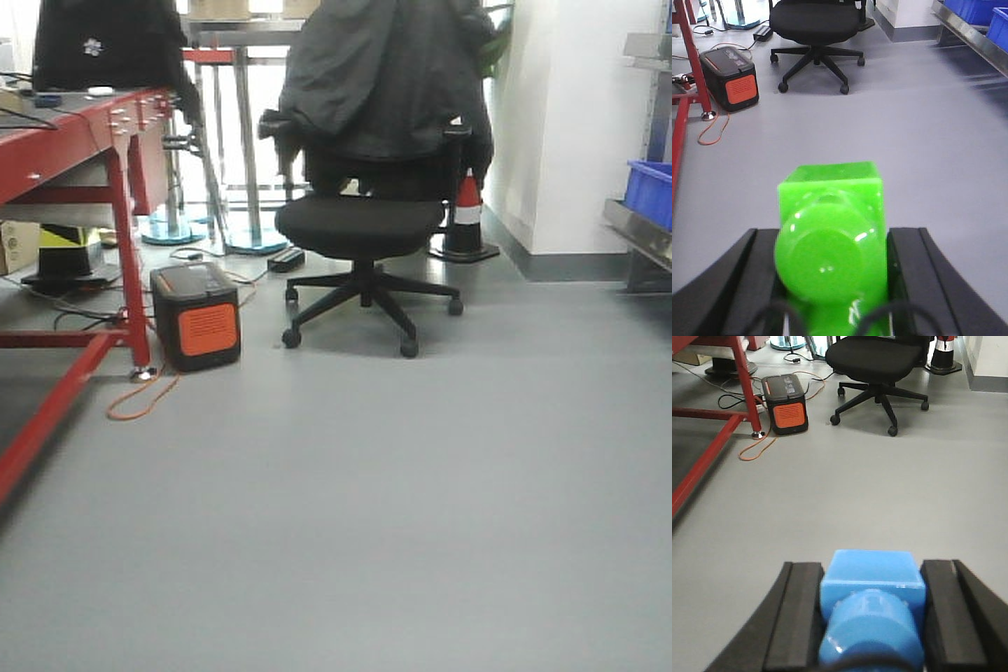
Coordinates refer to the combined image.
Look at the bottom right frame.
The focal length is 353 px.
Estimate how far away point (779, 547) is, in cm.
148.1
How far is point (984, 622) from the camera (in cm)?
8.5
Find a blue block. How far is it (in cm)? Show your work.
Pixel: (871, 577)
Edges: (821, 583), (924, 591)
Apparent size = √((924 − 821)² + (591 − 583)²) = 103 px
Physical size ≈ 3.0 cm
Depth = focal length × physical size ÷ apparent size = 353 × 3.0 ÷ 103 = 10.3 cm
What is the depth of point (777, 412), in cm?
196.3
